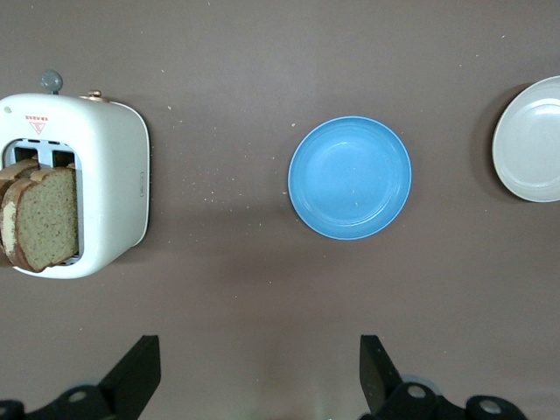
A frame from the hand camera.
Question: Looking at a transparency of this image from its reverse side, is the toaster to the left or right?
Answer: Right

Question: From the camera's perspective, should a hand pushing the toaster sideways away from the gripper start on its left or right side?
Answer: Right

